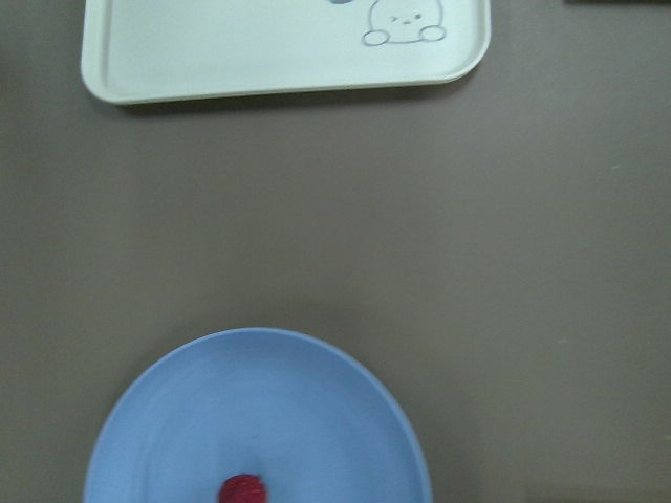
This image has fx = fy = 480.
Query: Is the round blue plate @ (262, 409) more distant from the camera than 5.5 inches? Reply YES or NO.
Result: YES
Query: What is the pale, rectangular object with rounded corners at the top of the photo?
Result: It is a tray.
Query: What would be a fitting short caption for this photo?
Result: Blue plate and cartoon tray on a table
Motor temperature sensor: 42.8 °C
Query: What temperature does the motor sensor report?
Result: 42.8 °C
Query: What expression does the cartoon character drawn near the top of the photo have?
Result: A winking face
